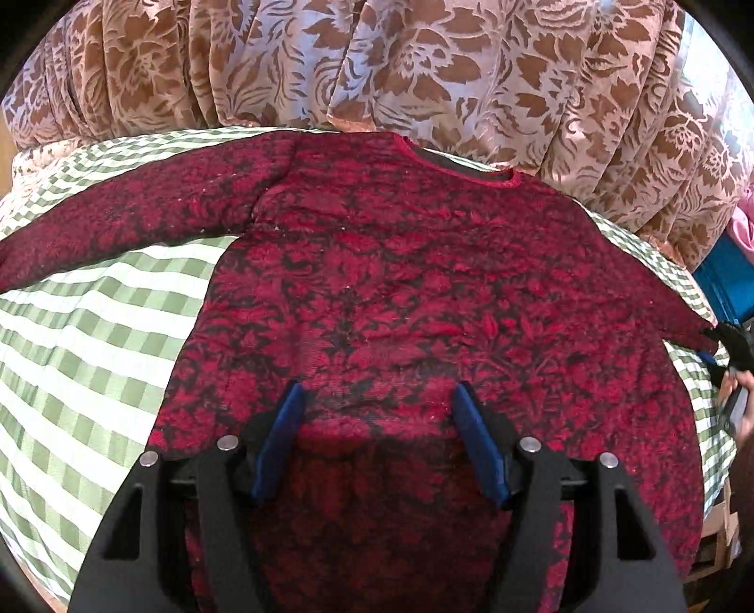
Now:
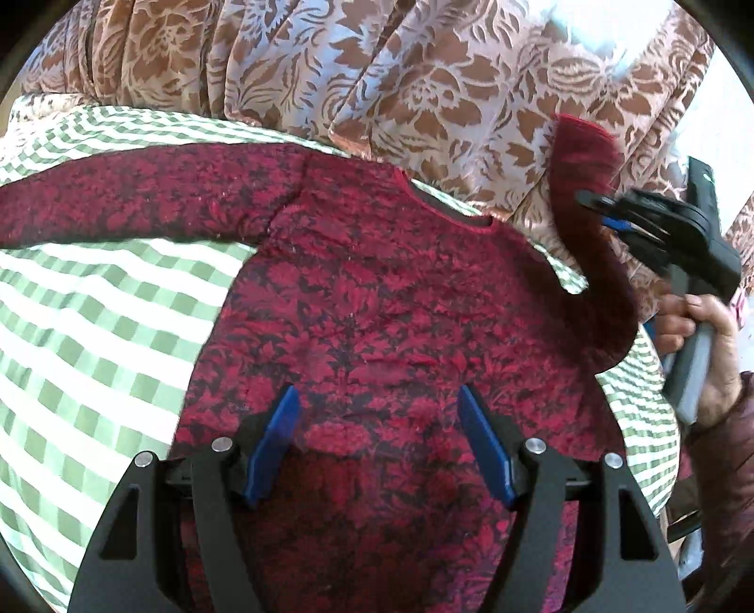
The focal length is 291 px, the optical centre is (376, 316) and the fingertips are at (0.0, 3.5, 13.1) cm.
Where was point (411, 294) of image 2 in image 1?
[422, 256]
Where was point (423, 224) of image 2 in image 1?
[431, 184]
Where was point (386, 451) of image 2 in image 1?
[391, 447]
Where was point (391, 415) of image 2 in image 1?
[398, 403]
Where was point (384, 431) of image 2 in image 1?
[388, 423]
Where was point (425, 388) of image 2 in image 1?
[443, 365]
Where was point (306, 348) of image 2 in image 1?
[294, 333]
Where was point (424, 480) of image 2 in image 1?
[441, 478]
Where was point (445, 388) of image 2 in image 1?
[471, 361]
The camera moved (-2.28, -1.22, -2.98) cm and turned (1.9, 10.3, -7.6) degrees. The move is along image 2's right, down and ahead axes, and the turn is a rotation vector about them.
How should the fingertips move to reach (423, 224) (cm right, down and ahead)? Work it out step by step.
In image 1: (431, 184)
Lens distortion: too large to triangulate
Depth ≈ 25.1 cm
Right of the camera ≈ 4.2 cm
Down from the camera ≈ -8.3 cm
Offset = (right, down, depth) - fingertips = (4.2, -8.3, 25.1) - (0.0, 3.5, 13.1) = (4.2, -11.8, 12.0) cm
Would the fingertips close on that exact spot? no
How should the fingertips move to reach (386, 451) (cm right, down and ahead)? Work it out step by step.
In image 1: (391, 447)
Lens distortion: small
Without the rotation = (391, 447) rotated by (-1.9, -10.3, 7.6) degrees = (320, 458)
Shift in x = 320 - 386 = -66 px
Pixels from centre = 320 - 376 = -56 px
Depth = (focal length * move right - pixels from centre * move ahead) / shift = (291 * (-2.28) - (-56) * (-2.98)) / (-66) = (-663.48 - 166.88) / (-66) = -830.36 / (-66) = 12.6 cm
Right of the camera ≈ 0.5 cm
Down from the camera ≈ 6.4 cm
Offset = (right, down, depth) - fingertips = (0.5, 6.4, 12.6) - (0.0, 3.5, 13.1) = (0.5, 2.9, -0.5) cm
Would the fingertips close on that exact spot? no
